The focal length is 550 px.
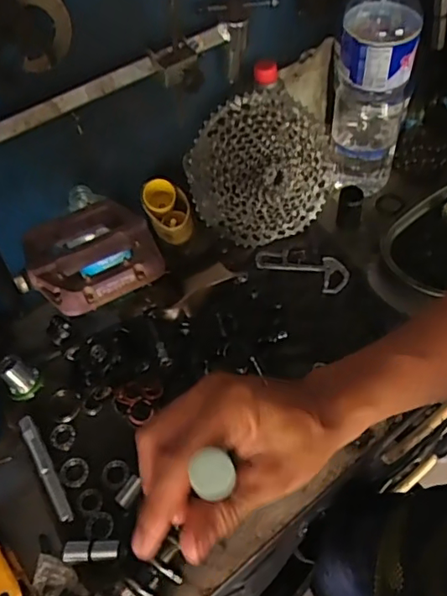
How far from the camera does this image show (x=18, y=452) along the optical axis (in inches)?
24.72

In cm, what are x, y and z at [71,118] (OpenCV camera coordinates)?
(-16.0, -18.9, 59.0)

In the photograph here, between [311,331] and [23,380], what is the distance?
0.35 metres

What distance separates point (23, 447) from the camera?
2.063 ft

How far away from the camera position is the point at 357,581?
2.102 feet

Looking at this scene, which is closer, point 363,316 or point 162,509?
point 162,509

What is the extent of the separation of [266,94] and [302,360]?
13.40 inches

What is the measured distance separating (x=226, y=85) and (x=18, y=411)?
0.48m

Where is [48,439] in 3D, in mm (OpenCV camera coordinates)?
(-199, 161, 628)

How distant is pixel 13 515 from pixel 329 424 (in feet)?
1.35

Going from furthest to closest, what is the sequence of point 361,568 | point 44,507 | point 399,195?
point 399,195 > point 361,568 > point 44,507

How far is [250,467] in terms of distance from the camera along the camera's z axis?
0.30 meters

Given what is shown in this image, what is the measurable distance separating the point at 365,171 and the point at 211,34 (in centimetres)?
30.1

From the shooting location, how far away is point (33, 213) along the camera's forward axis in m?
0.62

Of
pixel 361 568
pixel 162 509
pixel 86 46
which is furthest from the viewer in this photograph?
pixel 86 46

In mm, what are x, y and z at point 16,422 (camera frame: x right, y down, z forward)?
(-238, 144, 638)

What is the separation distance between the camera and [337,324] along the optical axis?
26.42 inches

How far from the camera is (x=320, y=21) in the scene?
0.74m

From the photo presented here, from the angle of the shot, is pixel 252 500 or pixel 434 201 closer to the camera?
pixel 252 500

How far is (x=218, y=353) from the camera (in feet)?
2.17

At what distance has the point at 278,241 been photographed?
2.530 ft

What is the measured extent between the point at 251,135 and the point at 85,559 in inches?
20.45
